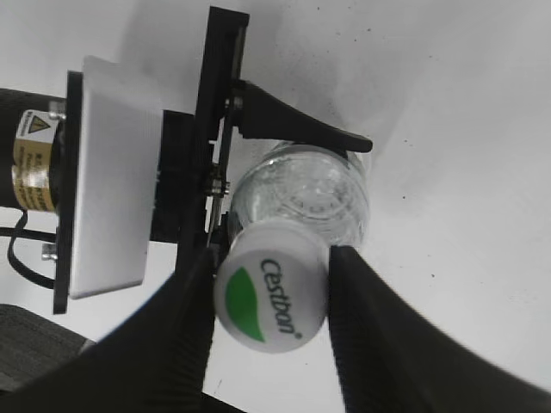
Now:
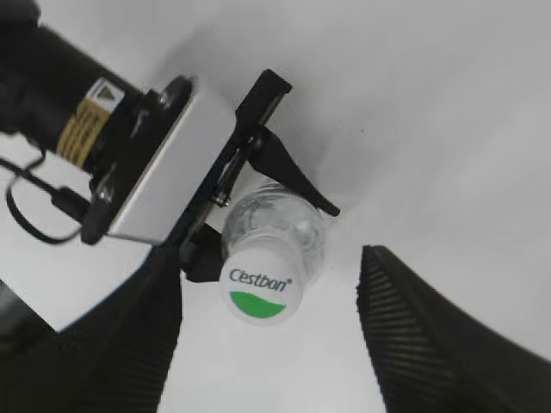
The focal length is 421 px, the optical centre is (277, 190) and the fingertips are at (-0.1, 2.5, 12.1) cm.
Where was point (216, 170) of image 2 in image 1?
[196, 157]
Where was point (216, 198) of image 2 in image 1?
[211, 189]
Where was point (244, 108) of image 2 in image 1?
[206, 66]
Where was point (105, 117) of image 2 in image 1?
[47, 150]
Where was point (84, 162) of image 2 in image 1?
[53, 205]
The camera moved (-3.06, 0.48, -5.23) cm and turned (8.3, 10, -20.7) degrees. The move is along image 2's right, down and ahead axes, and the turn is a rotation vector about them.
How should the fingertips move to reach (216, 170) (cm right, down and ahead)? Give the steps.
In image 1: (196, 157)
Lens distortion: small
Without the rotation = (196, 157) rotated by (-8.3, -10, 20.7) degrees = (125, 176)
Disparity in x = 125 - 216 = -91 px
Pixels from centre = 125 - 277 = -152 px
Depth = (focal length * move right - pixels from centre * move ahead) / disparity = (421 * (-3.06) - (-152) * (-5.23)) / (-91) = (-1288.26 - 794.96) / (-91) = -2083.22 / (-91) = 22.9 cm
Right of the camera = (x - centre x) * depth / focal length = (216 - 277) * 22.9 / 421 = -3.3 cm
Down from the camera = (y - centre y) * depth / focal length = (170 - 190) * 22.9 / 421 = -1.1 cm
Offset = (right, down, depth) - fingertips = (-3.3, -1.1, 22.9) - (-0.1, 2.5, 12.1) = (-3.2, -3.6, 10.8) cm
Would the fingertips close on that exact spot? no
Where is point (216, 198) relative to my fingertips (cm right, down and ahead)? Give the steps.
In image 1: (211, 189)
Lens distortion: small
Without the rotation = (211, 189) rotated by (-8.3, -10, 20.7) degrees = (127, 212)
Disparity in x = 127 - 216 = -89 px
Pixels from centre = 127 - 277 = -150 px
Depth = (focal length * move right - pixels from centre * move ahead) / disparity = (421 * (-3.06) - (-150) * (-5.23)) / (-89) = (-1288.26 - 784.5) / (-89) = -2072.76 / (-89) = 23.3 cm
Right of the camera = (x - centre x) * depth / focal length = (216 - 277) * 23.3 / 421 = -3.4 cm
Down from the camera = (y - centre y) * depth / focal length = (198 - 190) * 23.3 / 421 = 0.4 cm
Offset = (right, down, depth) - fingertips = (-3.4, 0.4, 23.3) - (-0.1, 2.5, 12.1) = (-3.3, -2.1, 11.2) cm
Would the fingertips close on that exact spot? no
